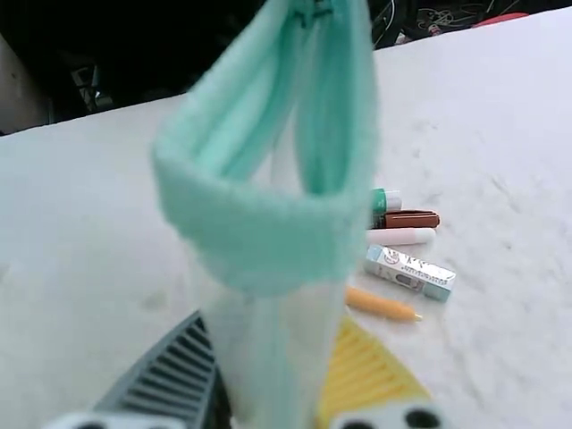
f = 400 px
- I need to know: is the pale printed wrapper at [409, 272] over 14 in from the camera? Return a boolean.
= False
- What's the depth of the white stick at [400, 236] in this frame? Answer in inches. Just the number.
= 12.2
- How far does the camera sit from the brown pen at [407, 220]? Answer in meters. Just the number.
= 0.316
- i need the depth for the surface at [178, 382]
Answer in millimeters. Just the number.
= 90
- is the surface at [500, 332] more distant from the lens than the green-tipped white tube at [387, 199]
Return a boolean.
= False
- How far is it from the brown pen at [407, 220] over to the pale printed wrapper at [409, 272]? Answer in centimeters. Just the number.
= 5.6
